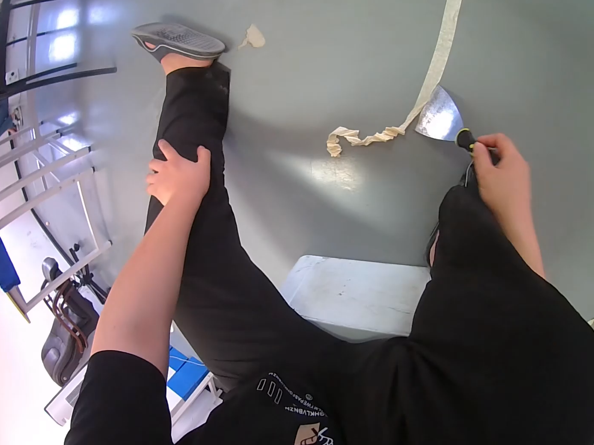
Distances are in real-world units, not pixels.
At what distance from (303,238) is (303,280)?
0.367ft

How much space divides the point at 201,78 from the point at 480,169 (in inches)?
21.08

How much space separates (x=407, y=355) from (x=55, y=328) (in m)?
2.540

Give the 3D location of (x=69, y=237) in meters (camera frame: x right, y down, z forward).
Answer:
(-2.249, 0.137, 1.877)

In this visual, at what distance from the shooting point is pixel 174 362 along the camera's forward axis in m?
1.505

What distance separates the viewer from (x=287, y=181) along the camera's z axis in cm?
58.1

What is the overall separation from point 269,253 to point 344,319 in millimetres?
315

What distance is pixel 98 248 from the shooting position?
115.1cm

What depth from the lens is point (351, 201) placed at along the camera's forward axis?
1.758 feet

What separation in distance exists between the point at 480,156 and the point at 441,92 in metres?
0.143

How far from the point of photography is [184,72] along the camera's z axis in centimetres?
46.1

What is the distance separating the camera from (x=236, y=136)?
0.574 metres

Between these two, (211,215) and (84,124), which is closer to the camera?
(211,215)

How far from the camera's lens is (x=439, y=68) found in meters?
0.338

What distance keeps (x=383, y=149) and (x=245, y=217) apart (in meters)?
0.388

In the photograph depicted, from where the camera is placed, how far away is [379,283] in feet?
1.710

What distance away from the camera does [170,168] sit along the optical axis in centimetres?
43.5

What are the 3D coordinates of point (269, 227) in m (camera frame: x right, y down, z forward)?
(-0.068, 0.012, 0.663)

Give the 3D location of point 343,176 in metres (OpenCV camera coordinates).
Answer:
(0.094, -0.094, 0.524)
